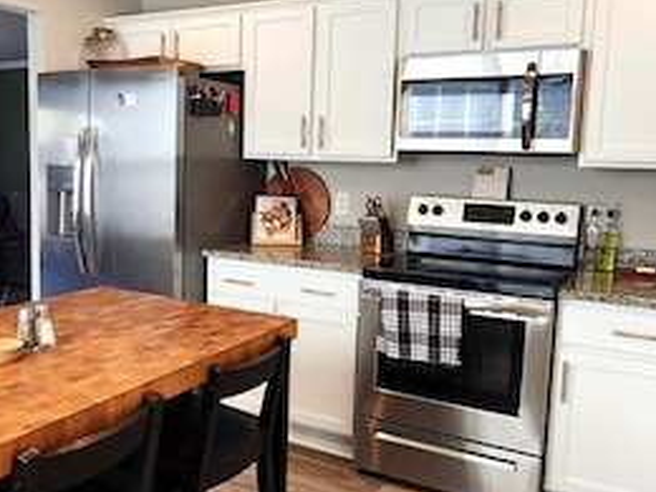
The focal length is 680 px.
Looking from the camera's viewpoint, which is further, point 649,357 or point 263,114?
point 263,114

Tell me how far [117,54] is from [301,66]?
1187 millimetres

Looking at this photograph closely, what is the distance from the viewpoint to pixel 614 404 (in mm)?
2600

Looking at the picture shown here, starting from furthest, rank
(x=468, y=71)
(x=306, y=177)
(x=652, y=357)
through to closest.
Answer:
(x=306, y=177), (x=468, y=71), (x=652, y=357)

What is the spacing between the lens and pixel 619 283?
9.22 feet

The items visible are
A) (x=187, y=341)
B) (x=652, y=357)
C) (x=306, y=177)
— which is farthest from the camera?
(x=306, y=177)

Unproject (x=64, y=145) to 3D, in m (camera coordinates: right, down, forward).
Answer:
(-1.41, -0.53, 3.48)

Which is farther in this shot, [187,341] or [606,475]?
[606,475]

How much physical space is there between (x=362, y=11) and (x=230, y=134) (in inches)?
35.5

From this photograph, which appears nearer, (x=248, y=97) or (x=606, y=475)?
(x=606, y=475)

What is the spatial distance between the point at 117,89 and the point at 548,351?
2.29m

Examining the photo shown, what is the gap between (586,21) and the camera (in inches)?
110

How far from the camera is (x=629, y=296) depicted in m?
2.54

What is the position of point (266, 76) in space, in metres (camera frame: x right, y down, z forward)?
(-0.33, -0.86, 3.44)

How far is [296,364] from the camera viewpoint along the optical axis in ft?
10.6

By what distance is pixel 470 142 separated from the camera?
301 centimetres

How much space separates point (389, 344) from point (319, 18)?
159 centimetres

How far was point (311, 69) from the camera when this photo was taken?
3332 millimetres

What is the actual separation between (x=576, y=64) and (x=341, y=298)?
1353mm

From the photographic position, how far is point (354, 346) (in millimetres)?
3056

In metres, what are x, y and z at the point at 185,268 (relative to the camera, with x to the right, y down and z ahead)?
(-0.71, 0.11, 3.30)

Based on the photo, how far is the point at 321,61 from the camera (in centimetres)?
330

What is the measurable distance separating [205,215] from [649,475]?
218 cm
